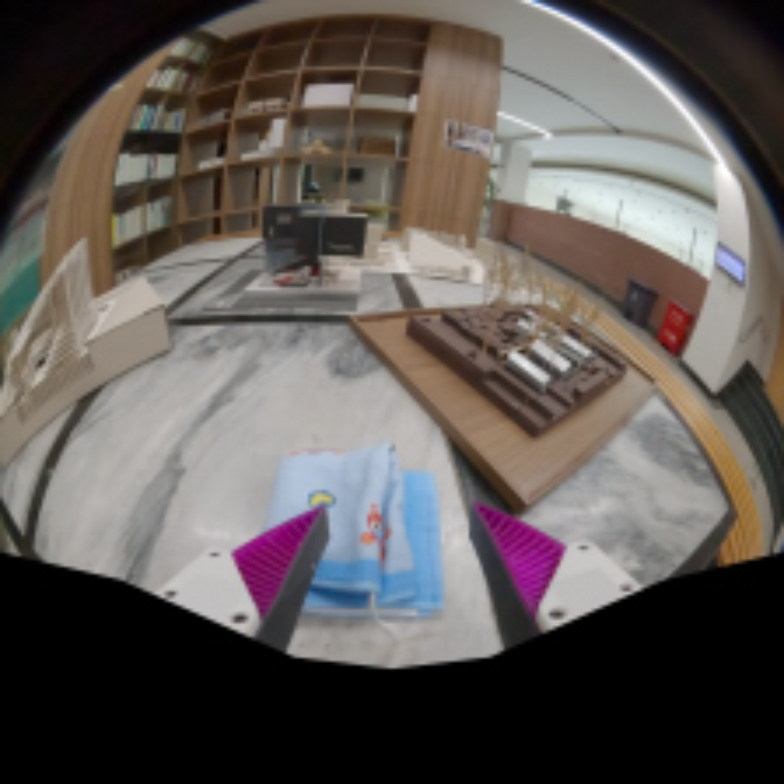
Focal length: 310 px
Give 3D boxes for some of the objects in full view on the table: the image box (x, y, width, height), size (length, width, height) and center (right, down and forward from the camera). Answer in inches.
1. blue folded towel: [266, 444, 150, 162], [4.9, 4.2, 2.4], [-1.6, 4.0, 8.5] in

